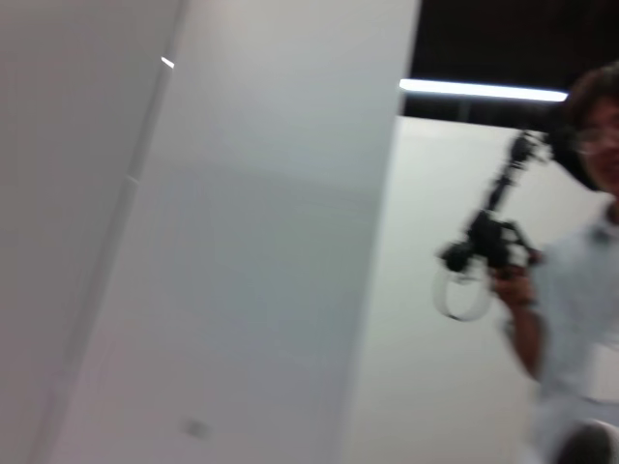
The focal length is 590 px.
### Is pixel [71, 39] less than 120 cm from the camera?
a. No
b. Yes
b. Yes

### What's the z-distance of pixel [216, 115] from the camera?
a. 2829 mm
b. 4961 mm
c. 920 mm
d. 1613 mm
c. 920 mm

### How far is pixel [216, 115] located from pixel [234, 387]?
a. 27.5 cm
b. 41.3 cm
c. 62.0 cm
b. 41.3 cm

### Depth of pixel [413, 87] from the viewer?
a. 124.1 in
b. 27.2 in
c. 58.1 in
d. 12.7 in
a. 124.1 in

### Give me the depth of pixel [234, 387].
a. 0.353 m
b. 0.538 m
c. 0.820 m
c. 0.820 m

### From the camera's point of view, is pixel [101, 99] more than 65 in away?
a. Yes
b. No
b. No

